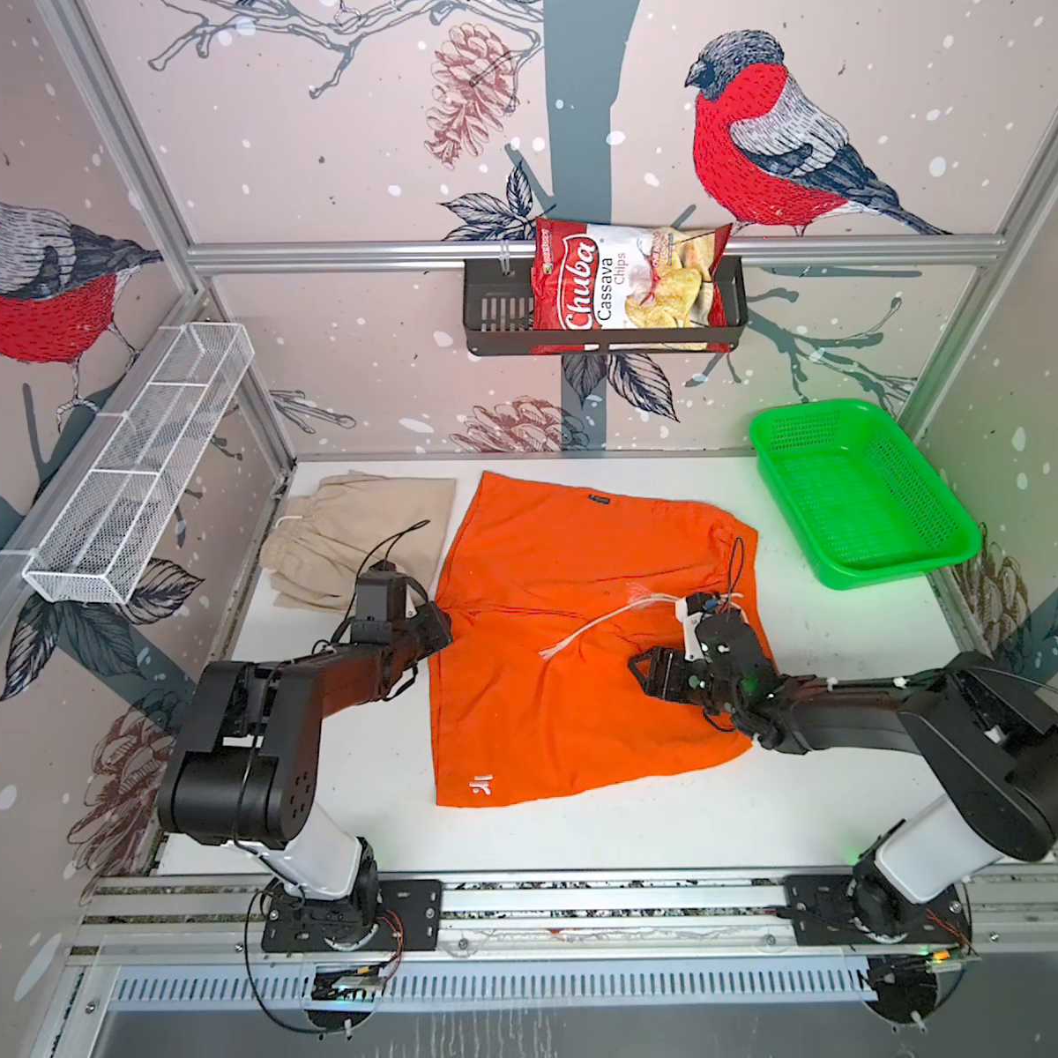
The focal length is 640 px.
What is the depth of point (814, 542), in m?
0.985
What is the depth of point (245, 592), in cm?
110.0
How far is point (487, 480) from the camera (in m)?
1.182
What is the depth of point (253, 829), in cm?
45.3
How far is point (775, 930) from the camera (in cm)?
74.0
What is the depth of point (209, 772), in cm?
46.5
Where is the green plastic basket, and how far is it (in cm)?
(836, 474), 120.1 cm
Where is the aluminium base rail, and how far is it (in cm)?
(682, 936), 73.3 cm
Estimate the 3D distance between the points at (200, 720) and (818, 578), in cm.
90.2
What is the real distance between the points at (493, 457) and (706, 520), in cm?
43.2
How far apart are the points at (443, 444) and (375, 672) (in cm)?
65.6
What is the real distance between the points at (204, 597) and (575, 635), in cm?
59.2
